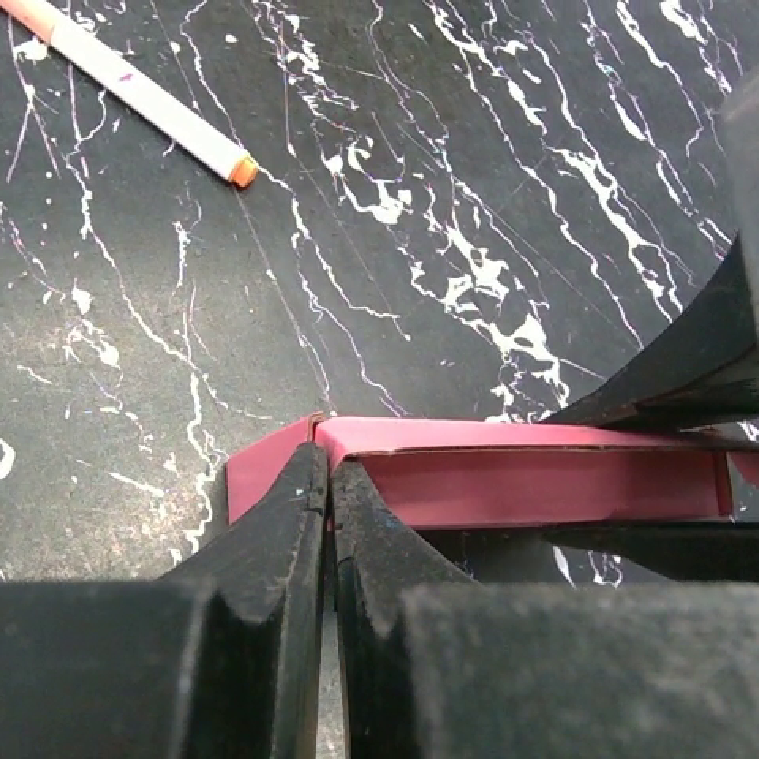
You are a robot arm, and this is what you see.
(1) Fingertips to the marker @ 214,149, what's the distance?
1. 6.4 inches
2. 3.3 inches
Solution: 1.
